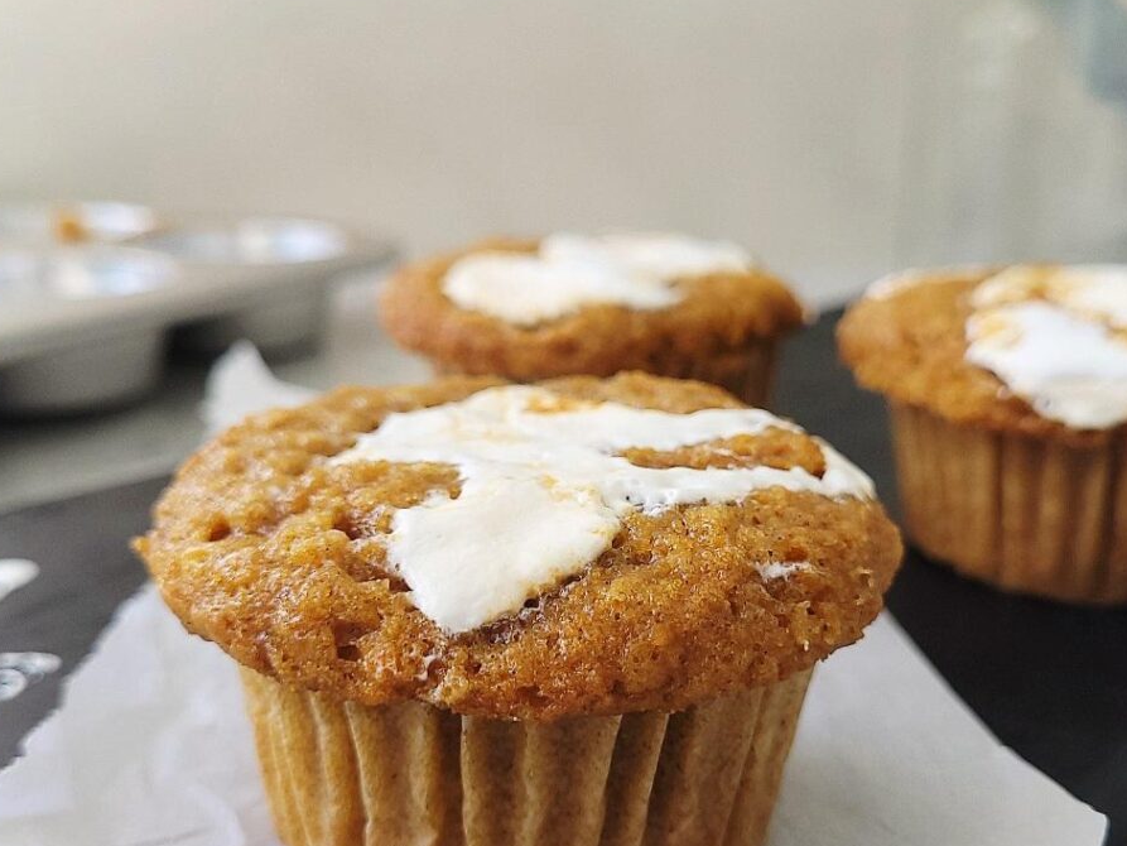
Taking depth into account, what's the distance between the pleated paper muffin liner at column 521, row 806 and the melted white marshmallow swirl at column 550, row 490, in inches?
1.4 inches
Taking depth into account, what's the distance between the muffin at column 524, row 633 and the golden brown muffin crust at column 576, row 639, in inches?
0.2 inches
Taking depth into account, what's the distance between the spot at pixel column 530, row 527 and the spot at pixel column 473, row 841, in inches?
1.4 inches
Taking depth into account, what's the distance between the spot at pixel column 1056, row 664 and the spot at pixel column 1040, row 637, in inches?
0.4 inches
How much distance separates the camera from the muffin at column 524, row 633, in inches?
The muffin at column 524, row 633 sits about 8.4 inches away.
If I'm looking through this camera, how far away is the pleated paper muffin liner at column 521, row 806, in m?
Roughly 0.230 metres from the viewpoint.
